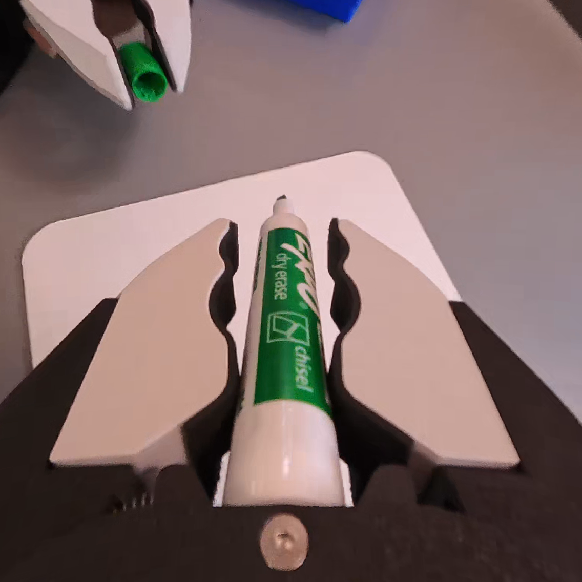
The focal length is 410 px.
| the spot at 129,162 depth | 257mm. |
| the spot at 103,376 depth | 77mm. |
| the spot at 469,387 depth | 76mm. |
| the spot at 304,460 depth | 64mm. |
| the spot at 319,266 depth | 243mm. |
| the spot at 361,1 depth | 337mm. |
